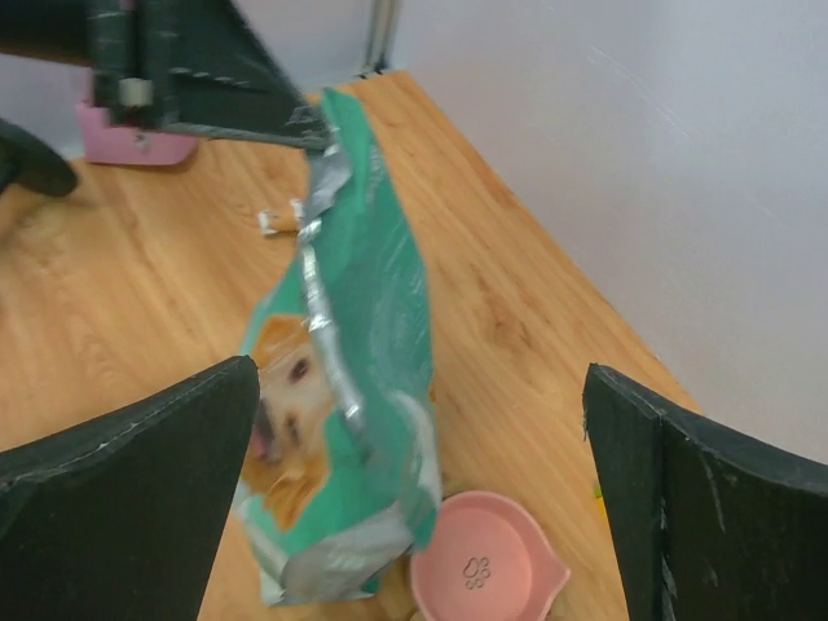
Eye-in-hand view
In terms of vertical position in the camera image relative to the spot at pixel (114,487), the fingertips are further up.
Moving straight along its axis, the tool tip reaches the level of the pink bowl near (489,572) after 0.053 meters.
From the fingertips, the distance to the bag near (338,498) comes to 0.123 meters.
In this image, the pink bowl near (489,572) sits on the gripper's right.
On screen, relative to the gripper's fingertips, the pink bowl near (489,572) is lower.
